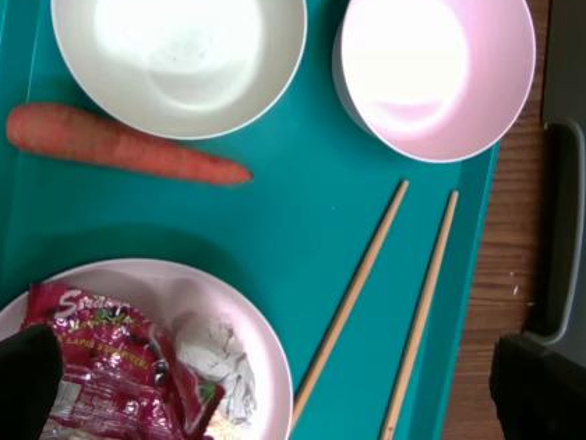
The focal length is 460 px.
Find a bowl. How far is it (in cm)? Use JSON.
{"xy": [179, 9], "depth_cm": 24.8}
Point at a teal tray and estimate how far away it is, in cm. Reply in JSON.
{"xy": [274, 232], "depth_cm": 28.2}
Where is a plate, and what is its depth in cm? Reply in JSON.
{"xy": [169, 288], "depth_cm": 25.8}
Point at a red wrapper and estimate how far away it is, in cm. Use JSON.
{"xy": [131, 397], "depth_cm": 24.5}
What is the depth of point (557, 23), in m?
0.31
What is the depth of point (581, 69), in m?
0.29
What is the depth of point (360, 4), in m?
0.26
